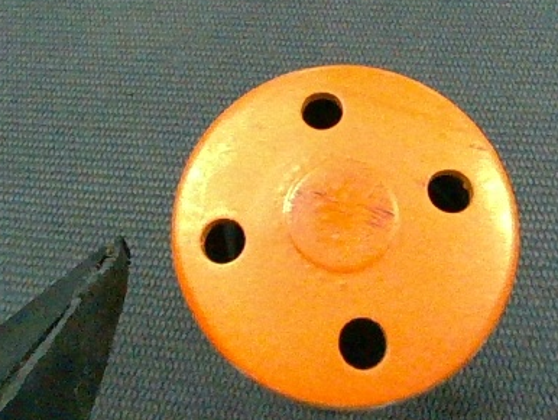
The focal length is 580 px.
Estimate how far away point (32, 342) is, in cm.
7.3
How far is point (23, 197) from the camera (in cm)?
16.2
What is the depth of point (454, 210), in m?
0.08
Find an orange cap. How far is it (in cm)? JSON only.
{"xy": [346, 233], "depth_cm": 7.5}
